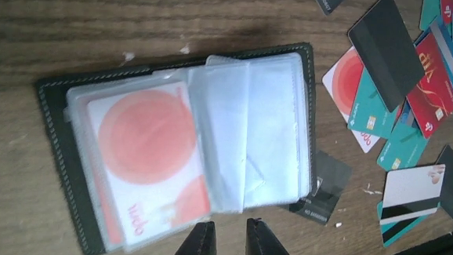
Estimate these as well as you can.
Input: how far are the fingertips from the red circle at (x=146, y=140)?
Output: 0.092 meters
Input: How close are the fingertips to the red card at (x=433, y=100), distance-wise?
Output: 0.279 meters
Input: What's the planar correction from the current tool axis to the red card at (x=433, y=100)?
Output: Right 0.192 meters, down 0.027 meters
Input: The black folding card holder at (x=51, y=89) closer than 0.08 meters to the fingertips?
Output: No
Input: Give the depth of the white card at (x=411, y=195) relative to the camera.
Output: 0.304 meters
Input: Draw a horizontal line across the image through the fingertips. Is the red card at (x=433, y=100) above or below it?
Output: Above
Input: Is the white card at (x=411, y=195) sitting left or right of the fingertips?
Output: Right
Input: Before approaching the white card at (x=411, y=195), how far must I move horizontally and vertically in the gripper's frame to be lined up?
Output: Right 0.181 meters, down 0.118 meters
